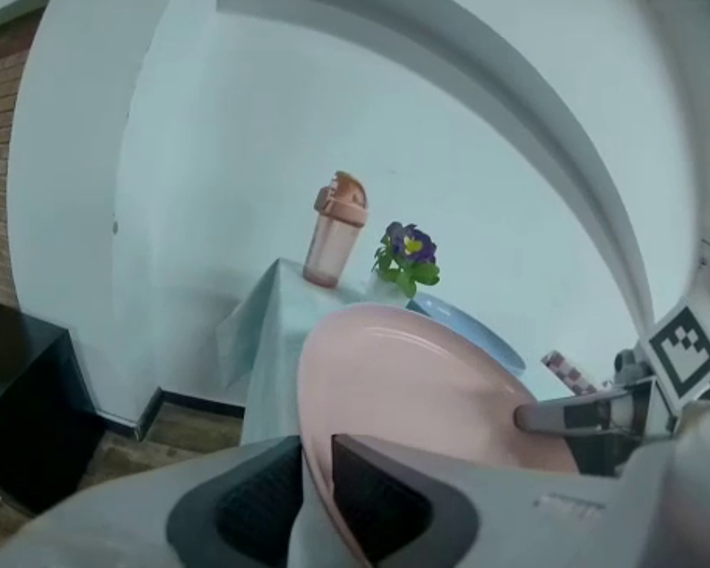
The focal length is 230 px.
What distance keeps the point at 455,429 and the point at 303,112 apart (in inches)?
26.35

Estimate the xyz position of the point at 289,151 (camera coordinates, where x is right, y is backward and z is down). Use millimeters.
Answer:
(-149, -536, -335)

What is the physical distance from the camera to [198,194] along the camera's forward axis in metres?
0.503

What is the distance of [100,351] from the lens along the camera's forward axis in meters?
0.365

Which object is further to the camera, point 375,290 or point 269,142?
point 269,142

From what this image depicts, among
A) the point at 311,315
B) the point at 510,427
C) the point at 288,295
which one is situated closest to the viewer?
the point at 510,427

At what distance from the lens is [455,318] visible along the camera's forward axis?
511 millimetres

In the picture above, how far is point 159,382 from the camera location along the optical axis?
635 mm

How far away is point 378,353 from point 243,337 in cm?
45.6

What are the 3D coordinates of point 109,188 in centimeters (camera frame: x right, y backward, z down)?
(-44.7, -28.6, -20.4)

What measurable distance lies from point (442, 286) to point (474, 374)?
611mm

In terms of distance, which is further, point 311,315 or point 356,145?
point 356,145

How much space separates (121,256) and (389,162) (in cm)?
69.2

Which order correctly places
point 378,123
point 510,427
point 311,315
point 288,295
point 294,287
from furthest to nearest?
point 378,123
point 294,287
point 288,295
point 311,315
point 510,427

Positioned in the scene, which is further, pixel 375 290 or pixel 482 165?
pixel 482 165

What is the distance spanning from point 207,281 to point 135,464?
656 millimetres

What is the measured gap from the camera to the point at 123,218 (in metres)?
0.338

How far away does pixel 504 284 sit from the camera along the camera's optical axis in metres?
0.873

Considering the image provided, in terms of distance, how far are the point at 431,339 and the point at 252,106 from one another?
2.064 ft

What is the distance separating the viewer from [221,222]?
21.46 inches

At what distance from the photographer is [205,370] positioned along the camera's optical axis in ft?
2.236

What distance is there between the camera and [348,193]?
367 millimetres

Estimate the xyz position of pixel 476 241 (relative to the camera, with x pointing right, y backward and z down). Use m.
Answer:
(0.404, -0.767, -0.146)
